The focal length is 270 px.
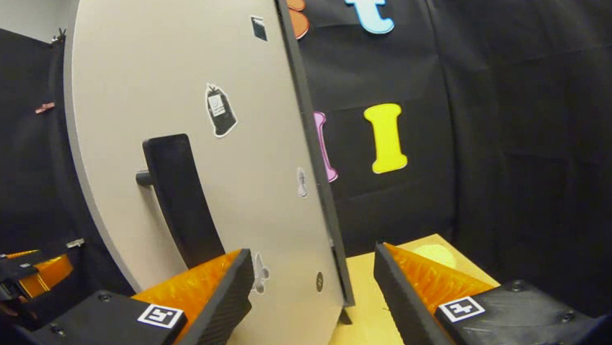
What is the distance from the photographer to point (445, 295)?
0.086 meters

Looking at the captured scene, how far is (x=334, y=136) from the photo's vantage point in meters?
0.900

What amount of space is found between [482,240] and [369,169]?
58.5 centimetres

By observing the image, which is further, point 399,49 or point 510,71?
point 399,49

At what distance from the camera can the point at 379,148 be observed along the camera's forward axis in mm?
926

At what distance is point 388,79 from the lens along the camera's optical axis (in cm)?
85.7

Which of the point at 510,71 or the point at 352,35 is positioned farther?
the point at 352,35

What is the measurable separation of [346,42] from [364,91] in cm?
20.8

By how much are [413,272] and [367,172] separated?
85.6 centimetres

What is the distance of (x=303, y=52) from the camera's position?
2.637ft

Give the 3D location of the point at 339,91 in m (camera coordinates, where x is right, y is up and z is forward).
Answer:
(0.118, 0.311, 0.858)

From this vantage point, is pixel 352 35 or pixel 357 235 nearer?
pixel 352 35

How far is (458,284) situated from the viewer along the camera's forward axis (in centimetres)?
9.1

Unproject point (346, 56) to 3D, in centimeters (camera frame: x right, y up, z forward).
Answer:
(14.4, 45.2, 82.4)

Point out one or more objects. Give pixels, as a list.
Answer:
- upright handle (180, 199)
- door (172, 77)

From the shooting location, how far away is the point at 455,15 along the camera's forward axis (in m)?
0.663

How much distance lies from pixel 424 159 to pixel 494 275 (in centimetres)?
63.8

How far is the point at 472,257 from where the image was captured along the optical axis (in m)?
0.911
